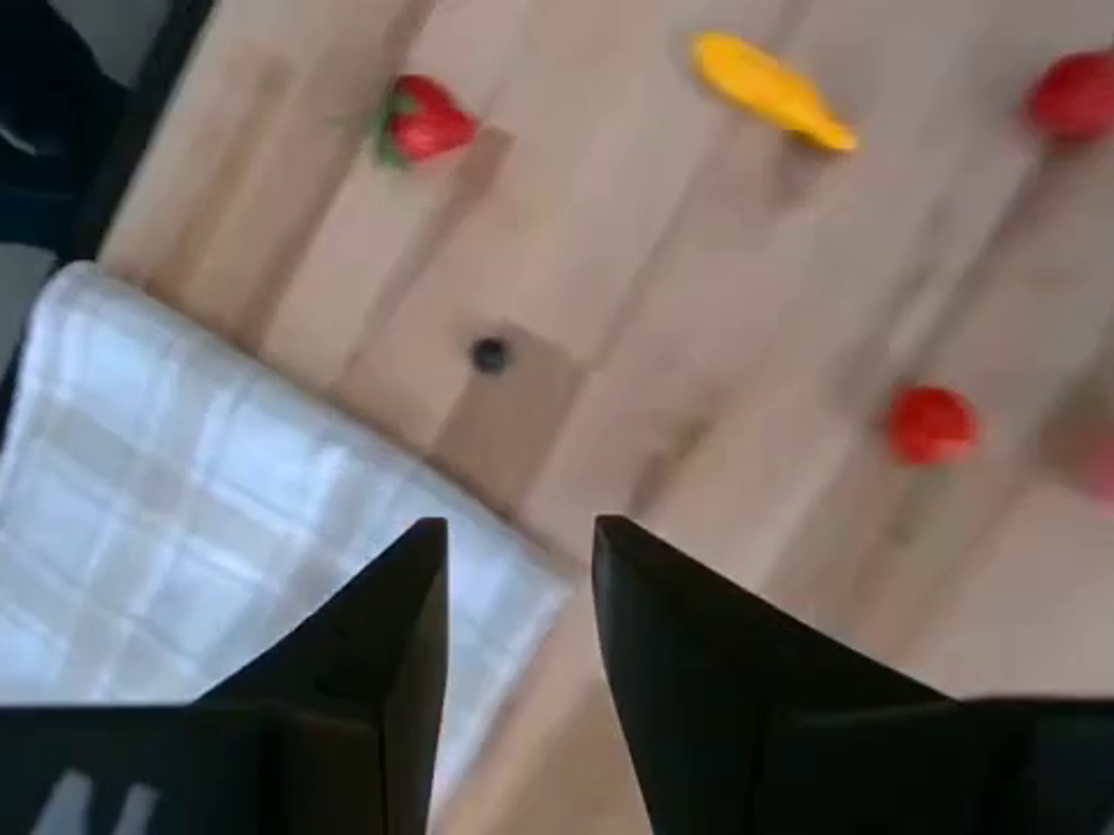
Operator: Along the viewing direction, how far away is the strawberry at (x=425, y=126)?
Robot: 10.9 in
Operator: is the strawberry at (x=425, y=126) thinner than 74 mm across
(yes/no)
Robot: yes
